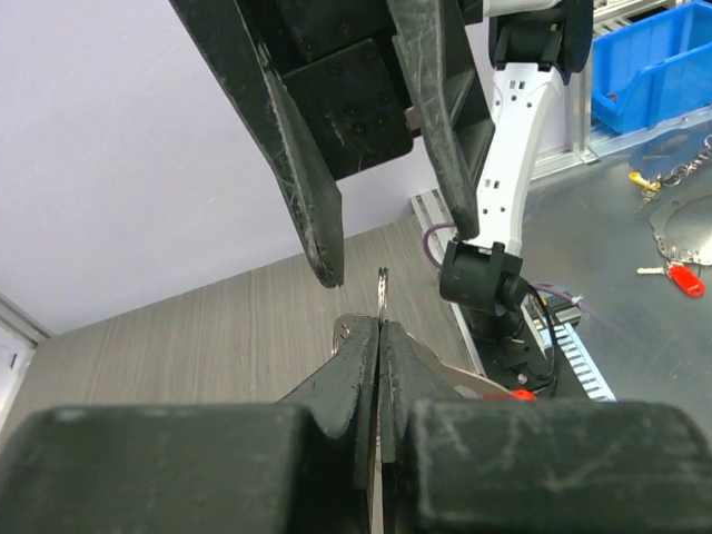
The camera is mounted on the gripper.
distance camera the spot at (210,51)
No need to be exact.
Relative to the camera, the spot at (210,51) sits at a depth of 16 centimetres.
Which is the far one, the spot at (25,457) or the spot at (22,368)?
Measured from the camera, the farther of the spot at (25,457) and the spot at (22,368) is the spot at (22,368).
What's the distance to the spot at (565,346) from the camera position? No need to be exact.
The spot at (565,346) lies at roughly 55 centimetres from the camera.
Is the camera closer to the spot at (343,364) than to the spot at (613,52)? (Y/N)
Y
